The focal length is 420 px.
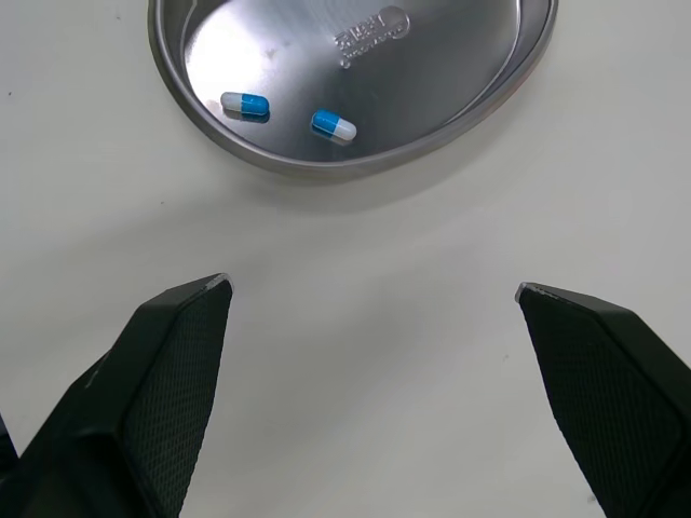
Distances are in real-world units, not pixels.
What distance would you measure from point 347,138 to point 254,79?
4.8 cm

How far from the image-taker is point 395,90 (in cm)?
19.2

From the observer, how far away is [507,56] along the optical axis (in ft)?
0.655

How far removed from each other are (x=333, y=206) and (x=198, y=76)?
3.18 inches

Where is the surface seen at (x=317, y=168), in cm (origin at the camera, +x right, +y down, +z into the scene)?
(-1.2, -3.7, 16.8)

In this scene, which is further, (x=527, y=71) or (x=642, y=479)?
(x=527, y=71)

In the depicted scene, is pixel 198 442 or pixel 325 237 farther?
pixel 325 237

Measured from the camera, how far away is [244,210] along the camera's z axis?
0.567 ft

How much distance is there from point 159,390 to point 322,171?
0.399ft

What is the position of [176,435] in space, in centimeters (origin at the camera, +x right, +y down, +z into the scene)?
(-2.7, 2.8, 6.7)

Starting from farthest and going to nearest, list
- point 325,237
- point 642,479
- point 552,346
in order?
point 325,237, point 552,346, point 642,479

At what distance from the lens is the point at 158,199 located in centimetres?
16.7

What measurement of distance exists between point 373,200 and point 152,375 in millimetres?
134

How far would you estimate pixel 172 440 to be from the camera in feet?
0.215

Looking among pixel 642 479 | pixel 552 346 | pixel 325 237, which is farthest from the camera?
pixel 325 237

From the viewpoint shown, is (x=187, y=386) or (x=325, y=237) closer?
(x=187, y=386)

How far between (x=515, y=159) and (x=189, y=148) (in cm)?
14.3

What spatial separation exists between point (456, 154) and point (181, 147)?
0.386 feet

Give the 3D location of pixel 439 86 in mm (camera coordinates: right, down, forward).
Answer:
(43, -81, 195)

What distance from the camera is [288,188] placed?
0.580 feet

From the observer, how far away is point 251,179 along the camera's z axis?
175 mm

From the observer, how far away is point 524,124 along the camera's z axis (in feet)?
0.640

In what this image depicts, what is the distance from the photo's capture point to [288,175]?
0.557 ft
